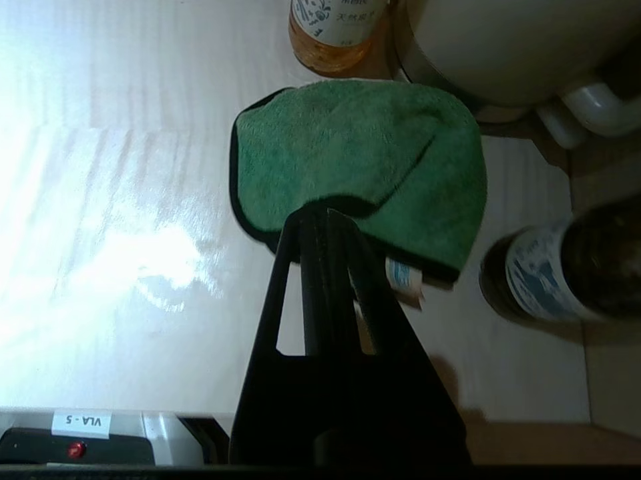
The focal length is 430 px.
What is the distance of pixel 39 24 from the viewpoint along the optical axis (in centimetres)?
31.5

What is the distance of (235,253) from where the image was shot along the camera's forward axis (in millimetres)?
307

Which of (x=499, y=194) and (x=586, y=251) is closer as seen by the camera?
(x=586, y=251)

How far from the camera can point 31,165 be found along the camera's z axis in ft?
0.971

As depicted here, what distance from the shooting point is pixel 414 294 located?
313 mm

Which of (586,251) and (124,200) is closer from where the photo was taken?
(586,251)

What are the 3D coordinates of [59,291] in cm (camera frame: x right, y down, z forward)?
(-18.2, 3.6, 28.5)

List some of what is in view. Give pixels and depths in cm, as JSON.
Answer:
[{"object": "dark bottle", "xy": [595, 267], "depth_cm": 21.6}]

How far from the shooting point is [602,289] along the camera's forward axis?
0.215 m

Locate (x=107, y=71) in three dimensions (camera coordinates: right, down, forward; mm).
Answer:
(-164, -130, 316)

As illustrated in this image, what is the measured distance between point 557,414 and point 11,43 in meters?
0.493

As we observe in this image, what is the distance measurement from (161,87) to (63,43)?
84 mm

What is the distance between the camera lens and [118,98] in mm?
314

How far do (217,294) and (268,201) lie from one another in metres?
0.075

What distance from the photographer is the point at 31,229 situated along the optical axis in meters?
0.289

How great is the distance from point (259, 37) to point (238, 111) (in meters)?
0.066

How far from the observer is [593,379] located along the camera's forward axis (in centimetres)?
31.7

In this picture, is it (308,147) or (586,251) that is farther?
(308,147)
